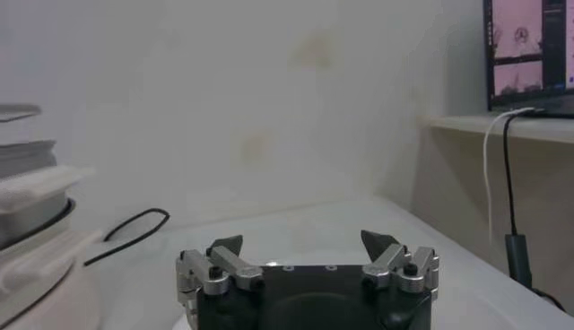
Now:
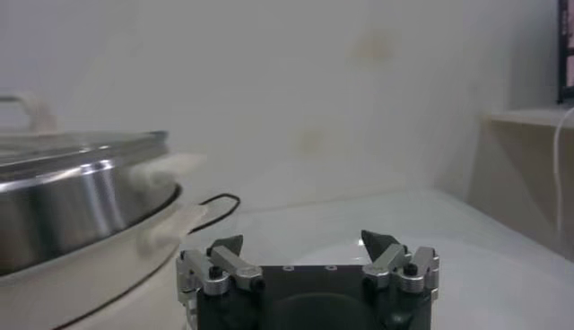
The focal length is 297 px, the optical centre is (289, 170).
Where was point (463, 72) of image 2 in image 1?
[401, 78]
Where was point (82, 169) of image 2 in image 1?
out of view
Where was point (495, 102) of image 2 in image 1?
[433, 109]
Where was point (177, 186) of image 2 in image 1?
[69, 202]
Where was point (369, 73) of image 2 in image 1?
[309, 77]
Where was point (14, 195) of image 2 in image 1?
out of view
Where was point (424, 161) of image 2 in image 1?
[367, 168]
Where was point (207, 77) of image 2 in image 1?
[130, 79]
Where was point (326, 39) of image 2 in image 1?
[261, 40]
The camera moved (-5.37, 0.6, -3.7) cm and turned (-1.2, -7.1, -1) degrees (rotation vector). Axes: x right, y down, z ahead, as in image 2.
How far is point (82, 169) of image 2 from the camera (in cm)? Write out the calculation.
Match in image 1: out of view, so can't triangulate
Depth by eye ~ 23.7 cm
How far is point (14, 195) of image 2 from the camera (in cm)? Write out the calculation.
Match in image 1: out of view, so can't triangulate
Depth by eye ~ 20.5 cm
